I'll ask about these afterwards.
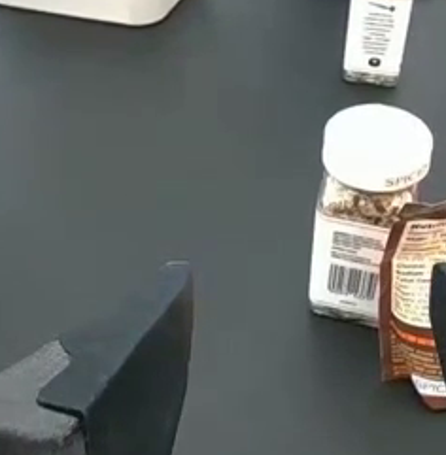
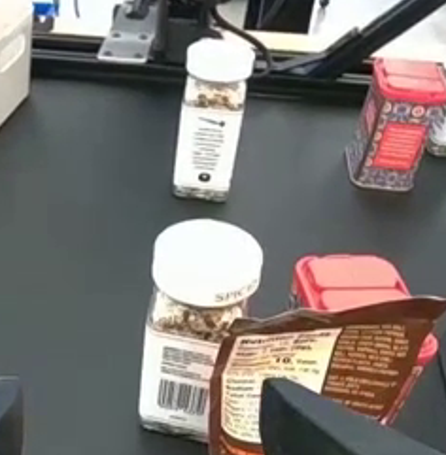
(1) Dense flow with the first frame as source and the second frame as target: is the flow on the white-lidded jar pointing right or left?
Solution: Left
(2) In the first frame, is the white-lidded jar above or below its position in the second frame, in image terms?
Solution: Above
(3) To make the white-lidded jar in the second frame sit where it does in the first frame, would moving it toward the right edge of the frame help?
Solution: Yes
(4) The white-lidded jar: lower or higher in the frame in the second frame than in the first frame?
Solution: Lower
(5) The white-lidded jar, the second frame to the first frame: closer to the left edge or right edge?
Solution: Right edge
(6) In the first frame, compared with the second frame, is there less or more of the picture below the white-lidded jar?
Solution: More
